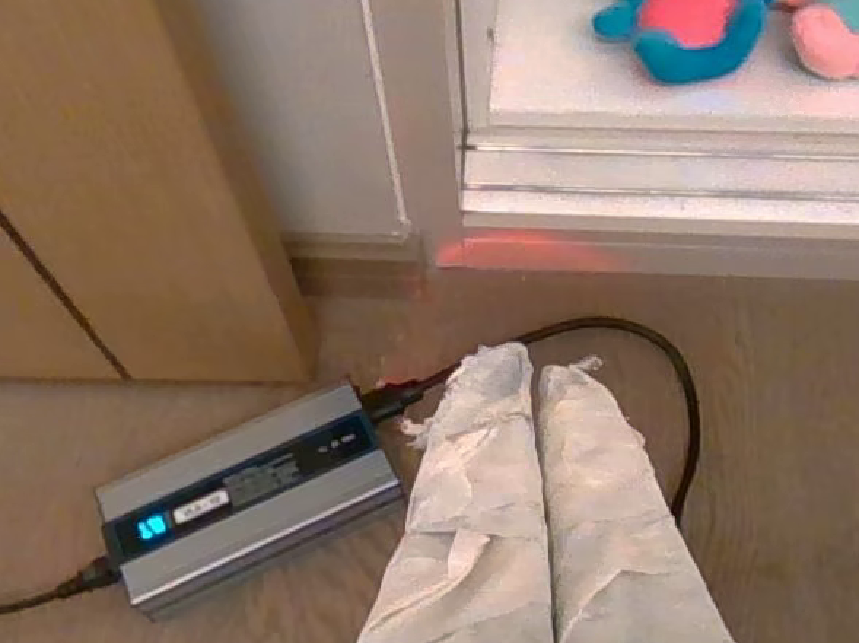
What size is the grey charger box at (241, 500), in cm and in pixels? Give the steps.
Physical size ≈ 22.5 cm
Endpoints: (112, 559), (377, 440)
Size in the image = √((377 - 112)² + (559 - 440)²) = 290 px
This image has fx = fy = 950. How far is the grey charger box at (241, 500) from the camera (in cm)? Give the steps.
Depth = focal length × physical size / size in the image = 950 × 22.5 / 290 = 73.7 cm
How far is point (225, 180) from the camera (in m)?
0.574
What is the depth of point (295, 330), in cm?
76.0
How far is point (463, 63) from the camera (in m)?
0.771
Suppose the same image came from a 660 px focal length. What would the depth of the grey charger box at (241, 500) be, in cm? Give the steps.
Depth = focal length × physical size / size in the image = 660 × 22.5 / 290 = 51.2 cm
